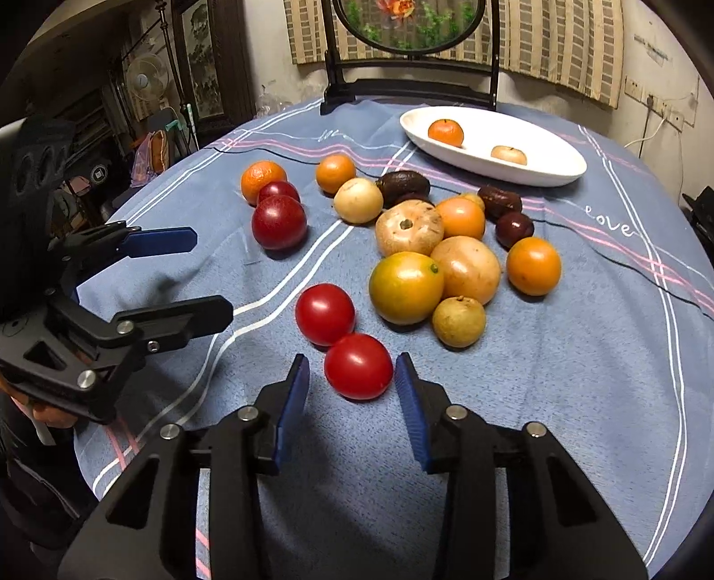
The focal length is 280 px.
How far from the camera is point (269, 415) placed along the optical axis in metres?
0.08

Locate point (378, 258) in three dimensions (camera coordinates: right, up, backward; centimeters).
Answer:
(1.7, 2.3, -19.0)

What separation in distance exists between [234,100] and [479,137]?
1.49m

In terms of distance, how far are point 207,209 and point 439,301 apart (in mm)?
260

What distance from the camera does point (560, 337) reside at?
128 mm

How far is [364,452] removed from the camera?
0.10 metres

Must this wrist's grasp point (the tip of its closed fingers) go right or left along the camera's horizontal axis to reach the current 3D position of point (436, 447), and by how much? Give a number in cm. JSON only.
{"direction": "right", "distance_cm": 2.2}

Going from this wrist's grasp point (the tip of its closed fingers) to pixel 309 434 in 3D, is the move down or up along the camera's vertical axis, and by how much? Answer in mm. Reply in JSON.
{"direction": "down", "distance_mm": 28}

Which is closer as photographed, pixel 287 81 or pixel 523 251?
pixel 523 251

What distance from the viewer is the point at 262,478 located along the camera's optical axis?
3.79 inches

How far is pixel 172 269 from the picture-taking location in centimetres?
20.4

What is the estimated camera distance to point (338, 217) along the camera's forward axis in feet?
0.74

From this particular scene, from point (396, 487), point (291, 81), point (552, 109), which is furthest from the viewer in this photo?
point (291, 81)

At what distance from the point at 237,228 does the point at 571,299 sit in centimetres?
26.7

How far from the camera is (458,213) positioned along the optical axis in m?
0.17

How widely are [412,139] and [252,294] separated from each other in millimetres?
242

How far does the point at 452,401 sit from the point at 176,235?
0.653 ft

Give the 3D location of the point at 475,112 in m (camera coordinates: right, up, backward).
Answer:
(0.200, 0.294, -0.349)

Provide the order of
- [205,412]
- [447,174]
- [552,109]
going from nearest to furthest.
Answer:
[205,412]
[447,174]
[552,109]

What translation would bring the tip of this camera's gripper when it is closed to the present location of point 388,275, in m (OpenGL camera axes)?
(0.016, 0.044, -0.005)

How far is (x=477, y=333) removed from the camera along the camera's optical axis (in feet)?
0.41

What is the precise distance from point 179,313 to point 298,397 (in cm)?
5.9

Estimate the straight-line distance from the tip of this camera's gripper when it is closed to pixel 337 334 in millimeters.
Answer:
18

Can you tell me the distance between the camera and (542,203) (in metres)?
0.21

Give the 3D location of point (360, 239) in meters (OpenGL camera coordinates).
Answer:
(0.005, 0.039, -0.205)

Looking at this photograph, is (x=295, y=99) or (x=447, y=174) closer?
(x=447, y=174)

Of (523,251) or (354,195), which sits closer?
(523,251)
